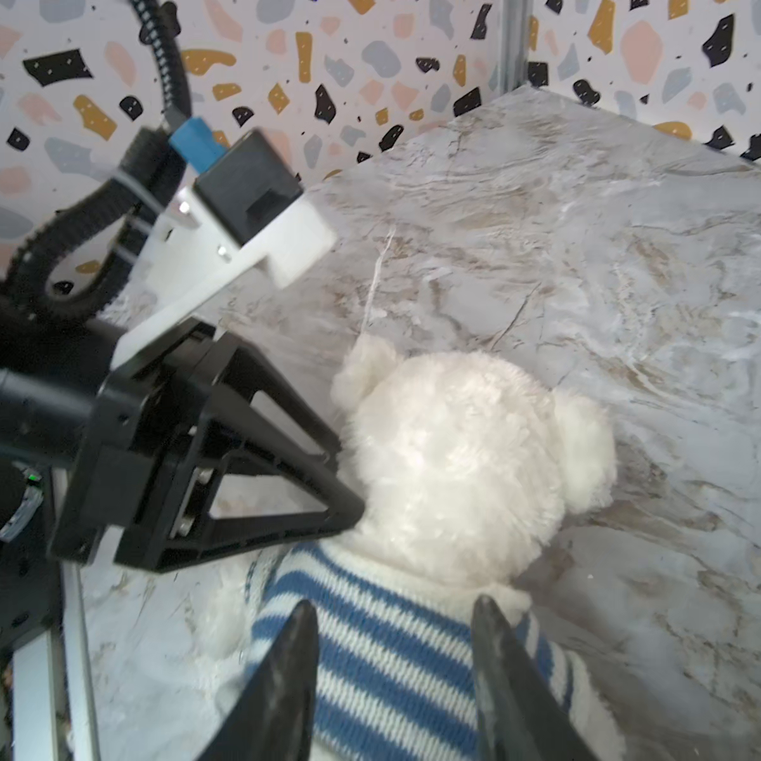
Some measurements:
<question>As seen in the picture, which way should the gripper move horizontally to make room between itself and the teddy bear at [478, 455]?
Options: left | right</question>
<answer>left</answer>
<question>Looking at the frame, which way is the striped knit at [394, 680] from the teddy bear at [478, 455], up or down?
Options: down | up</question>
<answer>down</answer>
